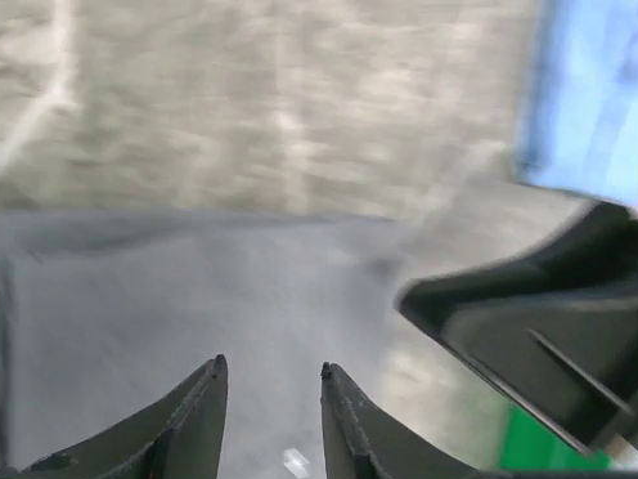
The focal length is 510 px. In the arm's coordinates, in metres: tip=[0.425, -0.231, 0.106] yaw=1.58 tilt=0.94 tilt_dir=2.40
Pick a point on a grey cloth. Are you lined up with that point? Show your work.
Grey cloth: at (107, 305)
Where the gripper would land if it went straight down: (131, 312)
Error right in the image ~ -0.011 m
Error up in the image ~ 0.004 m
Image right, in the arm's axes = (cos(yaw), sin(yaw)) = (cos(1.58), sin(1.58)) = (-0.009, 1.000)
Image up, in the arm's axes = (-sin(yaw), cos(yaw)) = (-1.000, -0.009)
Move = error right * image right + error up * image up = -0.011 * (-0.009, 1.000) + 0.004 * (-1.000, -0.009) = (-0.004, -0.011) m
Target = tip + move = (0.425, -0.231) + (-0.004, -0.011) = (0.421, -0.242) m
Distance to move = sqrt((-0.004)**2 + (-0.011)**2) = 0.012 m
Lined up (within 0.02 m)? 0.012 < 0.02, so yes
